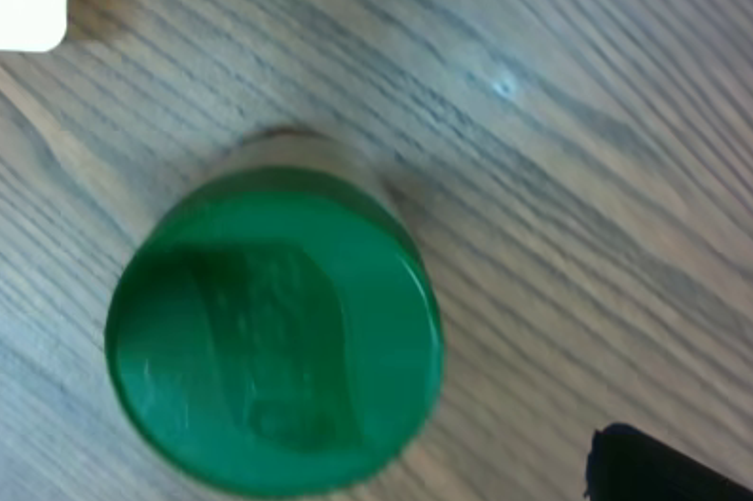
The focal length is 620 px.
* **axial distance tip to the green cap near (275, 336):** 0.023 m.
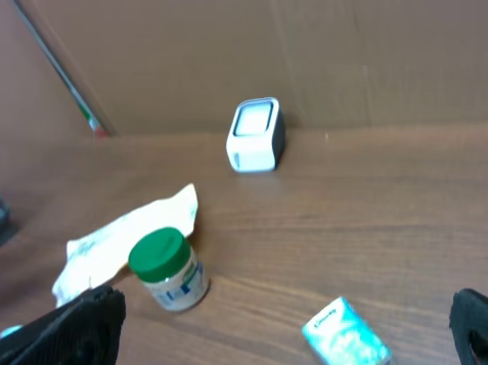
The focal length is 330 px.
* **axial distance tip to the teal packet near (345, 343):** 0.137 m.
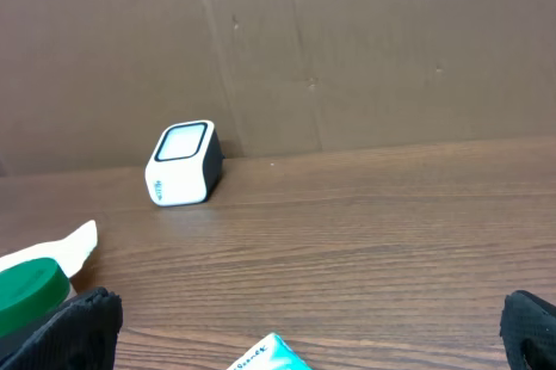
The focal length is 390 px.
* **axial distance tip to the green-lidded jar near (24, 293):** 0.156 m.
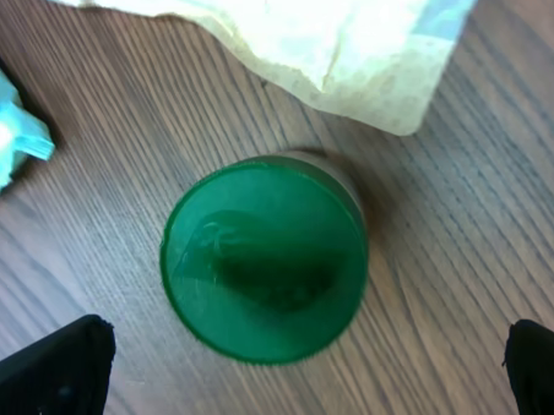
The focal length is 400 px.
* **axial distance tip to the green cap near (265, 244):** 0.034 m.
